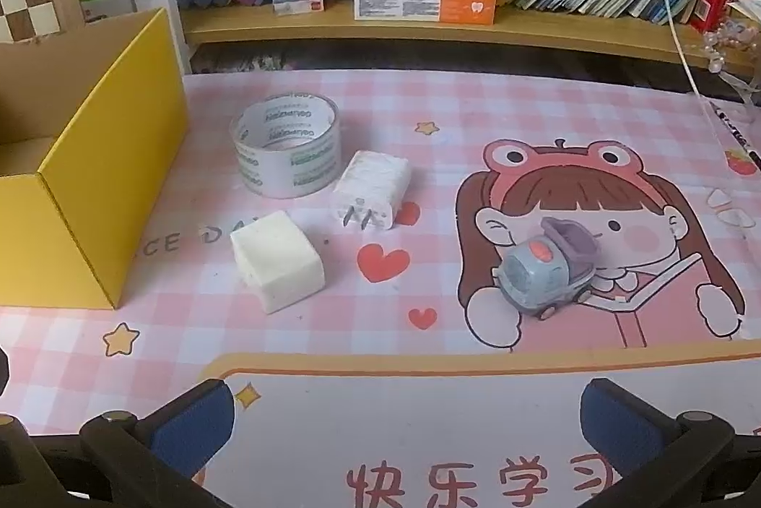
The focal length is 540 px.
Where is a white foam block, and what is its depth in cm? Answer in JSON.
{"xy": [276, 263], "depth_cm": 30.9}
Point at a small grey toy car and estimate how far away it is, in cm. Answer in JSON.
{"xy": [542, 275], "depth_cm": 29.6}
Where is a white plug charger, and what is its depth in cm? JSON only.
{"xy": [370, 191], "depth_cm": 35.7}
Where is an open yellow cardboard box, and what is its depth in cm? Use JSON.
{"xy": [26, 223], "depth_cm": 25.2}
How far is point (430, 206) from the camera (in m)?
0.39
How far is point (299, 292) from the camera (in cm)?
32.0
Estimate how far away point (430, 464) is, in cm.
25.7
